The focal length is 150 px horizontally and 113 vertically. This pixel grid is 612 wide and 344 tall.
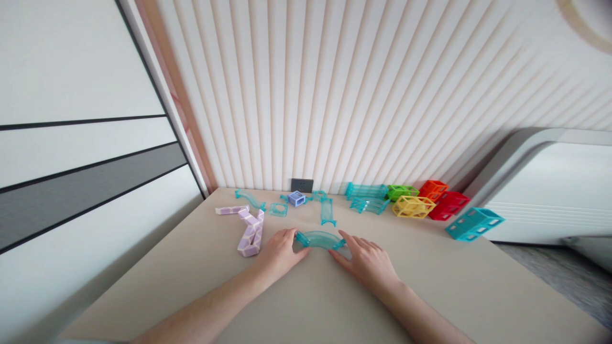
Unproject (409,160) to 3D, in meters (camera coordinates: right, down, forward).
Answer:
(0.380, -0.032, 0.522)

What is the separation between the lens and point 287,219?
0.484m

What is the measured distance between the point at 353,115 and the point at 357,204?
0.389 m

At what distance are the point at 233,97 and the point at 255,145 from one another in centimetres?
18.6

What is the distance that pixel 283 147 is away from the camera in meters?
0.509

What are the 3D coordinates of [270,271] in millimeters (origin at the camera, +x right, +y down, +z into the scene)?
(-59, 260, 280)

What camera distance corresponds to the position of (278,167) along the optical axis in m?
0.566

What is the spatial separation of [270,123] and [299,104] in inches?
4.41

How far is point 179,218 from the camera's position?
1.507ft

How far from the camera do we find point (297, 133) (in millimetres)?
475

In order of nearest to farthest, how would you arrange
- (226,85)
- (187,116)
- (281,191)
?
1. (226,85)
2. (187,116)
3. (281,191)

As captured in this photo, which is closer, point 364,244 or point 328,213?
point 364,244

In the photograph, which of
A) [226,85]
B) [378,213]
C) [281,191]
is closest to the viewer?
[226,85]

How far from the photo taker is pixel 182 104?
1.409 ft

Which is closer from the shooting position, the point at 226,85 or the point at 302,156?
the point at 226,85

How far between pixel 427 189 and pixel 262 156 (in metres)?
0.652

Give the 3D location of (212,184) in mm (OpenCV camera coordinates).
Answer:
(-391, 98, 649)

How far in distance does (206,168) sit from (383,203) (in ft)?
2.260

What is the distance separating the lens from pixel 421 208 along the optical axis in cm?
50.2

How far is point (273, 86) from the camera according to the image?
387 mm

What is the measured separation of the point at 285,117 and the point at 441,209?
25.82 inches

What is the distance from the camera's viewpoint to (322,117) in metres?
0.437

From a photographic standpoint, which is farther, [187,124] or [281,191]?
[281,191]
